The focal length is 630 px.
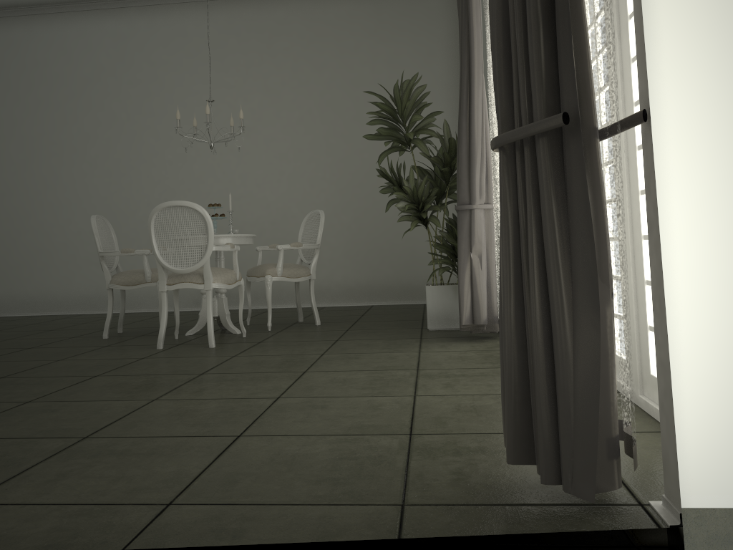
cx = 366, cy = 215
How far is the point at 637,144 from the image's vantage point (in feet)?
7.88

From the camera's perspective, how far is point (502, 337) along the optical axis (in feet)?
5.69

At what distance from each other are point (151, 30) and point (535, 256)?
7600 millimetres

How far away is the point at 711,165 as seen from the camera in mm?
1557

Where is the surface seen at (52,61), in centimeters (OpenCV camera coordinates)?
(-407, -199, 820)

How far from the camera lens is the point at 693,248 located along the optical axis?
1.55 metres

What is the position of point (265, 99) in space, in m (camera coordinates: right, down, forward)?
(-1.25, -1.44, 7.88)

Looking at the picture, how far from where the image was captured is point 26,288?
806 cm

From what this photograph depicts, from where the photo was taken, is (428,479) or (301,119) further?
(301,119)

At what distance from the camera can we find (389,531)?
1454 millimetres

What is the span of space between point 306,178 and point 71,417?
5.31m

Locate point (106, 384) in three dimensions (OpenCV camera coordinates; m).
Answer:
(-1.37, 0.89, 3.32)

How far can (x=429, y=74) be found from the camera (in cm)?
769

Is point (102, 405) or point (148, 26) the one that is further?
point (148, 26)

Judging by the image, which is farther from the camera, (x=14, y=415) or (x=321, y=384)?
(x=321, y=384)

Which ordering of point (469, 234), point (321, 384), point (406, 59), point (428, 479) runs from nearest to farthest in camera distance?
point (428, 479) → point (321, 384) → point (469, 234) → point (406, 59)

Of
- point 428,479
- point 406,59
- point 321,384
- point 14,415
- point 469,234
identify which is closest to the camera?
point 428,479

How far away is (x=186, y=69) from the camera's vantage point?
8009 mm

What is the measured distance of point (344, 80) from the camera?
7794mm

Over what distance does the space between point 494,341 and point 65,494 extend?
3049mm

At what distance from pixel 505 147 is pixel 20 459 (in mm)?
1864

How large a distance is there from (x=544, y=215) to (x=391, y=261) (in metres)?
6.04

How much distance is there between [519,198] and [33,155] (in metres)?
8.02
